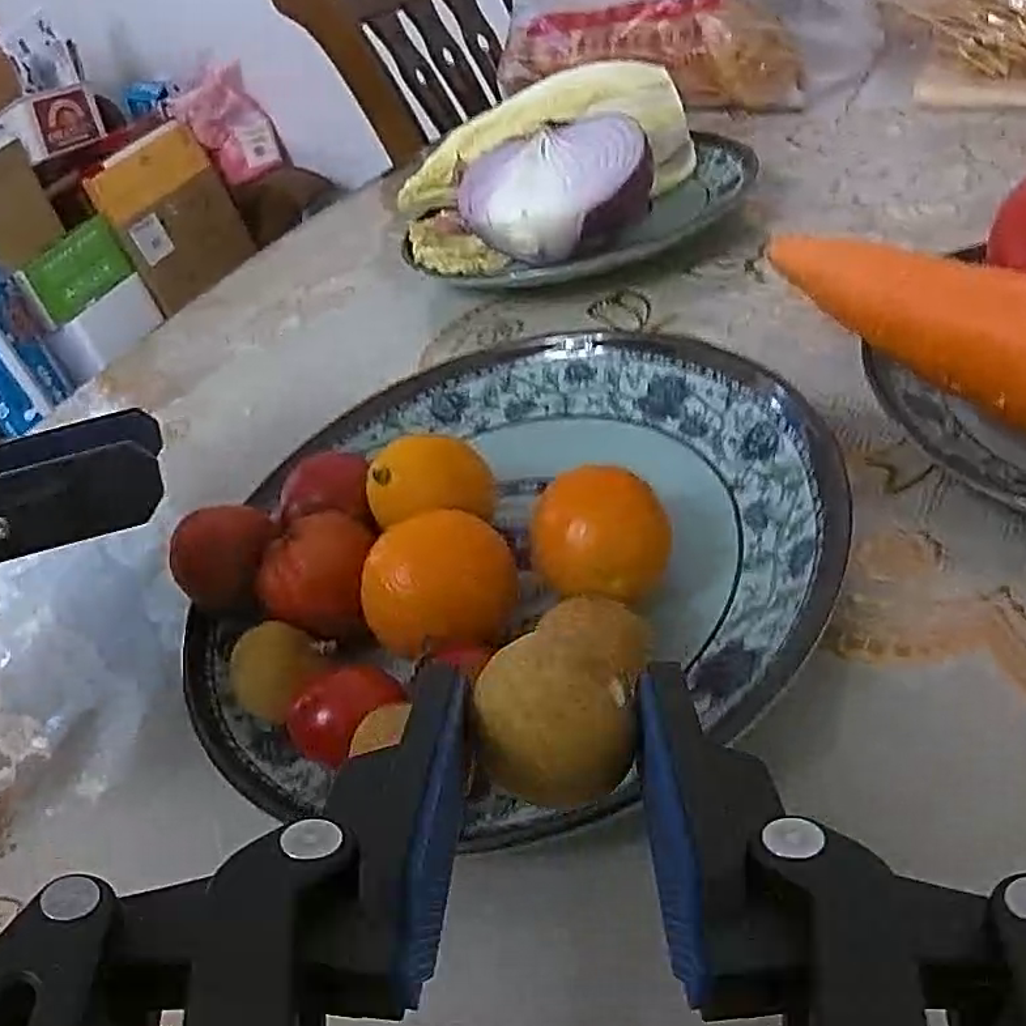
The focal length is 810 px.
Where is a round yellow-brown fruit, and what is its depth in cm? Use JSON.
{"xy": [556, 715], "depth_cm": 11.0}
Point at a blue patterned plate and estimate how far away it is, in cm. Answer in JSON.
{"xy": [763, 439], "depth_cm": 20.8}
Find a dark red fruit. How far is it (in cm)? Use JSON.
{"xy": [222, 549], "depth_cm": 18.5}
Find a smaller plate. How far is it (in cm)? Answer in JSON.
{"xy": [923, 414], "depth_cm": 20.0}
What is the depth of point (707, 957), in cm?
6.6
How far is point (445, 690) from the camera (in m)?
0.11
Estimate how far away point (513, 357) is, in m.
0.27
